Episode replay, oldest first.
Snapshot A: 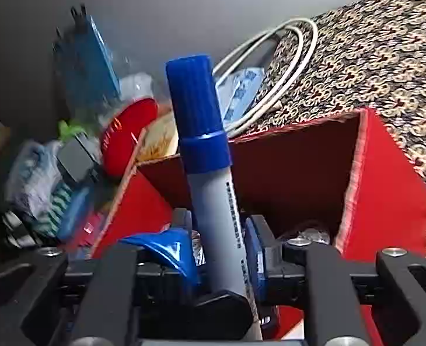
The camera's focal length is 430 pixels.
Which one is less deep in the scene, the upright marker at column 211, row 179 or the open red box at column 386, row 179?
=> The upright marker.
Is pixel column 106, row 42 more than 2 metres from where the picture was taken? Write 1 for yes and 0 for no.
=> 0
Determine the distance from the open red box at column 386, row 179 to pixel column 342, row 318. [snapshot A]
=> 0.24 metres.
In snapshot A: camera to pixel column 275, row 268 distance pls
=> 0.10 metres.
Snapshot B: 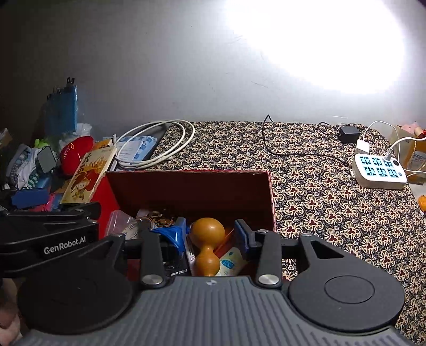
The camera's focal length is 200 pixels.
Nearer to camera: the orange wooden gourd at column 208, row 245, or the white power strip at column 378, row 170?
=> The orange wooden gourd.
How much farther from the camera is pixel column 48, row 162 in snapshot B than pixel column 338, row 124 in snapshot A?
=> 0.19 metres.
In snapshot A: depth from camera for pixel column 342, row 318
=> 0.07 metres.
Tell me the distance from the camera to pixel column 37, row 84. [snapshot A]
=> 1.30 metres.
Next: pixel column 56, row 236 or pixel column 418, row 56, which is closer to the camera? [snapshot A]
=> Pixel column 418, row 56.
